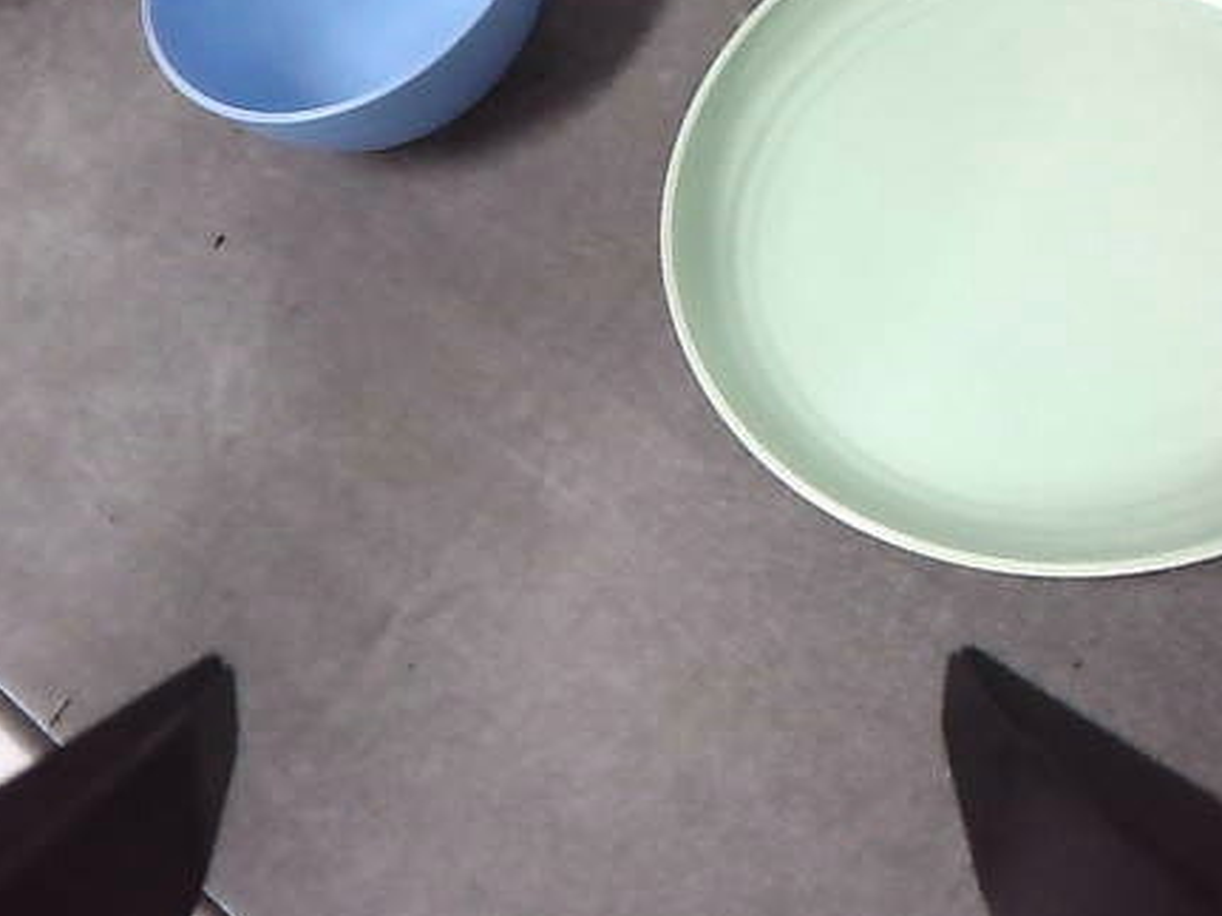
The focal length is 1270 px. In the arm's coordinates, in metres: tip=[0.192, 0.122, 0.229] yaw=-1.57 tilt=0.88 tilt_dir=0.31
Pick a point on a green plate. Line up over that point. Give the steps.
Green plate: pixel (1067, 208)
Where the gripper would land: (892, 884)
Offset right in the picture ≈ 0.064 m
Offset up in the picture ≈ 0.167 m
Picture right, in the arm's axes = (cos(yaw), sin(yaw)) = (cos(-1.57), sin(-1.57)) = (0.001, -1.000)
Picture up, in the arm's axes = (-sin(yaw), cos(yaw)) = (1.000, 0.001)
Move = offset right · picture right + offset up · picture up = 0.064 · (0.001, -1.000) + 0.167 · (1.000, 0.001) = (0.167, -0.064) m
New position = tip + move = (0.192, 0.122) + (0.167, -0.064) = (0.359, 0.058) m
Length of the move = √(0.167² + (-0.064)²) = 0.179 m
Lined up before moving (within 0.02 m)? 0.179 ≥ 0.02, so no
